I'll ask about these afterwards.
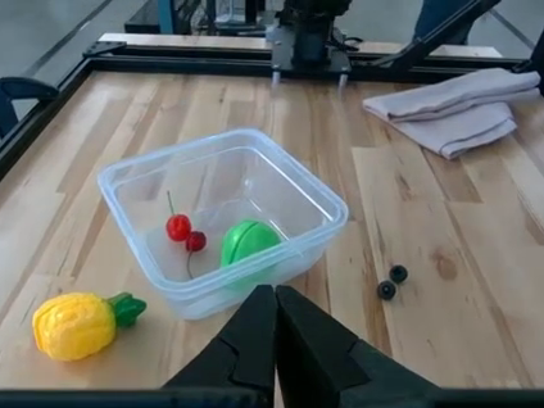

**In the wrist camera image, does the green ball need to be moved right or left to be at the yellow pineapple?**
left

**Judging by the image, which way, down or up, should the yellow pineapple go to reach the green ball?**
up

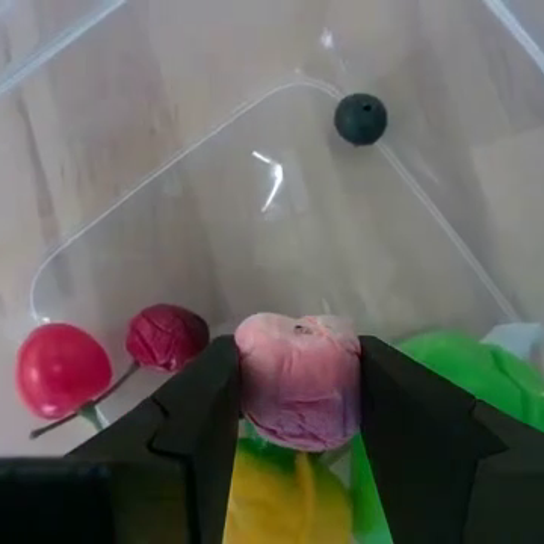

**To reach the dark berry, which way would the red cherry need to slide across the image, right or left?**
right

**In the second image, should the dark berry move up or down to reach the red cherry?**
down

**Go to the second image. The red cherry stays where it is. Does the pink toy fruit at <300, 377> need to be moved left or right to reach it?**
left

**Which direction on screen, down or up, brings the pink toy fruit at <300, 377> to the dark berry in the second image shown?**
up

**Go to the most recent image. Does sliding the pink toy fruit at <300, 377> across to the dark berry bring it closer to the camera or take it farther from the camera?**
farther

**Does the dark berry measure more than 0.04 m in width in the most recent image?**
no

